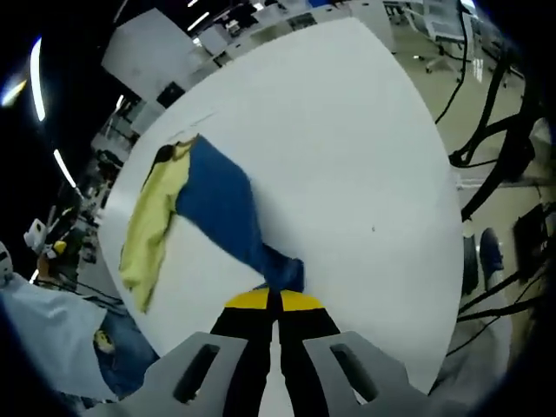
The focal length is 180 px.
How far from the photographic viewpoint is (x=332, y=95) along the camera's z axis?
228 mm

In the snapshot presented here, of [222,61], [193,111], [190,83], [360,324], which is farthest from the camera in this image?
[222,61]

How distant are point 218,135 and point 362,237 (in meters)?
0.334

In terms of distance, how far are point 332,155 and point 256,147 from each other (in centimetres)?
12.2

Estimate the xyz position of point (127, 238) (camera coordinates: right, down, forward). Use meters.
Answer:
(-0.393, 0.077, 0.372)

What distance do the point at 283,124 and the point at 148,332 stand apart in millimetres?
450

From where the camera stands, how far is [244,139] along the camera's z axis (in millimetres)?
290

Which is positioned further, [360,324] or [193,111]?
[193,111]

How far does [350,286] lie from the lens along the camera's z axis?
5.04 inches

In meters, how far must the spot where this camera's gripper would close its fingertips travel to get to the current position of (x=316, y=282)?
0.029

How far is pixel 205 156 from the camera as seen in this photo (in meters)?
0.328

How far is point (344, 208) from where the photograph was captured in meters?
0.158

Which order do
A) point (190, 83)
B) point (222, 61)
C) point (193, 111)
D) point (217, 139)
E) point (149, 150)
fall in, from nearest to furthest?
point (217, 139) < point (193, 111) < point (149, 150) < point (190, 83) < point (222, 61)

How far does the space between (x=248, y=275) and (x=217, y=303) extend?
0.180ft

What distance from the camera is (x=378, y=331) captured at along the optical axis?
0.328ft

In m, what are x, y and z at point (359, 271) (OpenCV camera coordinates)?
(0.067, 0.049, 0.130)

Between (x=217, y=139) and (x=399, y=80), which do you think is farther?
(x=217, y=139)

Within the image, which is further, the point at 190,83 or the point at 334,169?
the point at 190,83

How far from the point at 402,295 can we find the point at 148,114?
2.669 meters

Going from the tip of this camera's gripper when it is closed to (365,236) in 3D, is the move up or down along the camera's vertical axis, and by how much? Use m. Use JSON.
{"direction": "up", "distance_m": 0.033}

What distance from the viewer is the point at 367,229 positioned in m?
0.139

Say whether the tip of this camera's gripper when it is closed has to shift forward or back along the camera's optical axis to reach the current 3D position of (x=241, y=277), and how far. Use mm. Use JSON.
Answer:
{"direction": "forward", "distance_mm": 56}

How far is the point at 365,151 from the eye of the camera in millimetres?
168

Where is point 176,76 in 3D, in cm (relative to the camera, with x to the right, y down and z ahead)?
(-155.6, -212.3, 204.1)

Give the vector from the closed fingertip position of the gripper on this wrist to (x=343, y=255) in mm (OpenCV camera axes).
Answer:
(45, -17, 14)

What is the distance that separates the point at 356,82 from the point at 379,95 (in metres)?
0.055

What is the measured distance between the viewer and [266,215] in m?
0.201
